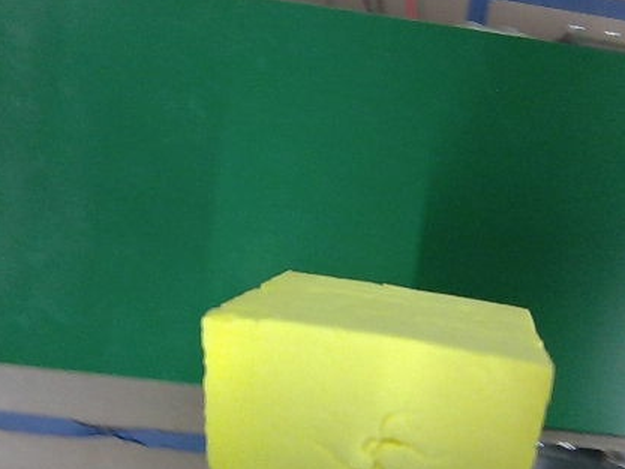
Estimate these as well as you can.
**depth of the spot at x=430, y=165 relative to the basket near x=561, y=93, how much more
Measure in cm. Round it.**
I can't find the basket in this picture.

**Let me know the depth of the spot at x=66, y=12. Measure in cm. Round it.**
Roughly 26 centimetres.

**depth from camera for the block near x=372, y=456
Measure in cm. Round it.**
Roughly 12 centimetres.

